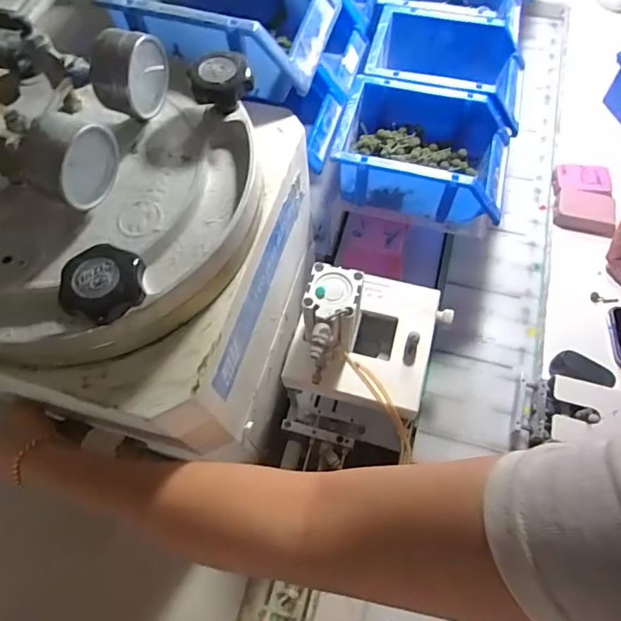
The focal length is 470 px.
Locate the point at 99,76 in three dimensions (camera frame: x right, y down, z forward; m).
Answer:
(-0.137, -0.151, 0.302)

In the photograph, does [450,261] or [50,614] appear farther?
[450,261]

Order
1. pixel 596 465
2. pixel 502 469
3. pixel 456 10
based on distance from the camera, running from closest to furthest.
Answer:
pixel 596 465 → pixel 502 469 → pixel 456 10

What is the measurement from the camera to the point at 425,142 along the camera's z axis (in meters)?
0.526

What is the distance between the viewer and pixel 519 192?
0.635 meters

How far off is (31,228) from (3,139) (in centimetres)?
5.6

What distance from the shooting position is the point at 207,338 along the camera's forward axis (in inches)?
12.24

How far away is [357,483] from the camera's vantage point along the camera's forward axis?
0.960 feet

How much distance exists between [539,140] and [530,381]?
36.7 cm

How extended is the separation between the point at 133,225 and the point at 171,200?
3.0cm

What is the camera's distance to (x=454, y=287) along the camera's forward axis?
58.3cm

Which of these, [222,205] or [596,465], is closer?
[596,465]

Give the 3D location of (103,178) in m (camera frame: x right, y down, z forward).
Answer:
(-0.130, -0.083, 0.296)

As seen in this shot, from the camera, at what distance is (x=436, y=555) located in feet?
0.729

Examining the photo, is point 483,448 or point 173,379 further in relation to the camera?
point 483,448

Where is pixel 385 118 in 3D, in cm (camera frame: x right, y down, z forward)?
(8.3, -21.3, 51.9)

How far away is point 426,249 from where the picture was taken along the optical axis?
23.28 inches

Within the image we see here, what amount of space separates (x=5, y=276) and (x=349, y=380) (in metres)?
0.275

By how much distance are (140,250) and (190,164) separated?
7.4cm

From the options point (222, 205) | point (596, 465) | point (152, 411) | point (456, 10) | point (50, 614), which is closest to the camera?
point (596, 465)

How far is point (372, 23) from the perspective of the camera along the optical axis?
602 mm

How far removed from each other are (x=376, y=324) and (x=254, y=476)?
0.747ft

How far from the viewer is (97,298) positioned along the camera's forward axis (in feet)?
0.803
